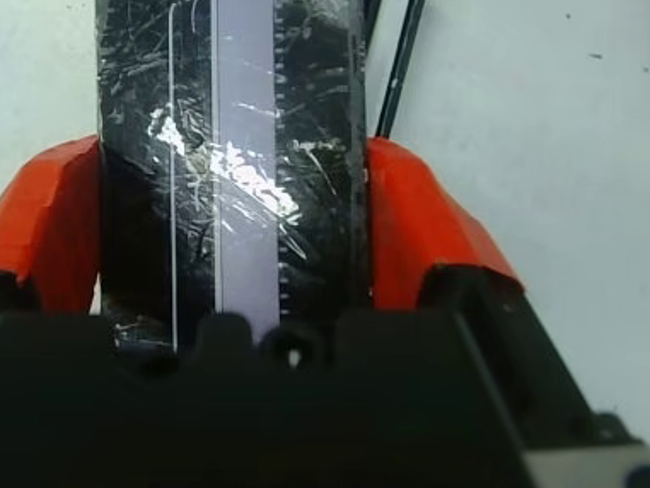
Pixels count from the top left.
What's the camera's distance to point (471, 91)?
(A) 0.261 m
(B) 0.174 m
(B)
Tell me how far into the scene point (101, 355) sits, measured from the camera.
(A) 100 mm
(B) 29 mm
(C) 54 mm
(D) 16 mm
(C)
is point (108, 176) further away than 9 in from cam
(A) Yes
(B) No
(B)
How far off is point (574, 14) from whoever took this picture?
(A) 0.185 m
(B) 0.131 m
(A)
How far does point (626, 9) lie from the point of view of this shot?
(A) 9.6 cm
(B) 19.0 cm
(B)
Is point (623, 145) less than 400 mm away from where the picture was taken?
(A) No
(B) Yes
(B)
